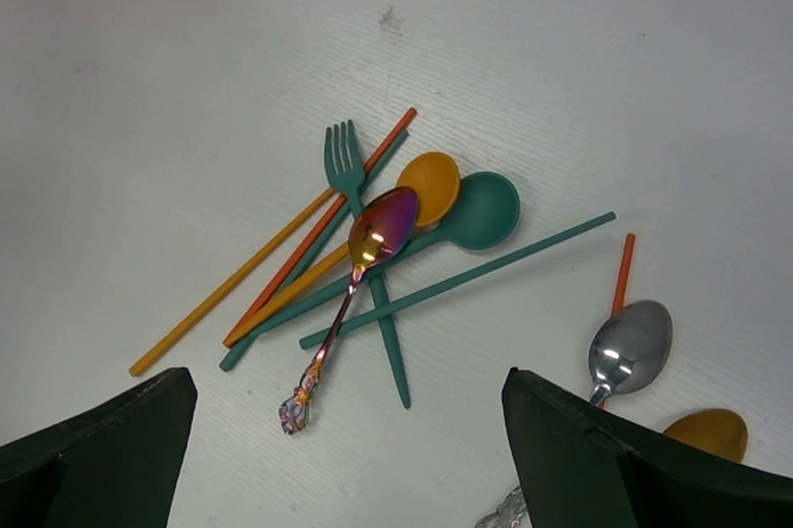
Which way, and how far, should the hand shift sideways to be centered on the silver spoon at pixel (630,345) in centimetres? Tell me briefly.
Should be 14.2 centimeters to the right.
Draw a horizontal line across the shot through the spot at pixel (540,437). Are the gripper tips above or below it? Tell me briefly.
The gripper tips appear above the spot at pixel (540,437) in the shot.
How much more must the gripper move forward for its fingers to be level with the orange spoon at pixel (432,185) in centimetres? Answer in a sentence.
It's 17.0 centimeters.
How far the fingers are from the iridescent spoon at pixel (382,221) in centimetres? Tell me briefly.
About 17.6 centimeters from the iridescent spoon at pixel (382,221).
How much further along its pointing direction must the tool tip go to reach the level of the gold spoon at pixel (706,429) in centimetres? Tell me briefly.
4.7 centimeters along the approach axis.
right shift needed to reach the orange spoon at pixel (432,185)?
yes
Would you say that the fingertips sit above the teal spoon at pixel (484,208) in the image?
No.
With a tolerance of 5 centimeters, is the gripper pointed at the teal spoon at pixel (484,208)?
no
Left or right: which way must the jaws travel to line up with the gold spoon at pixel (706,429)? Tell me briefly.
Right, as far as I can tell.
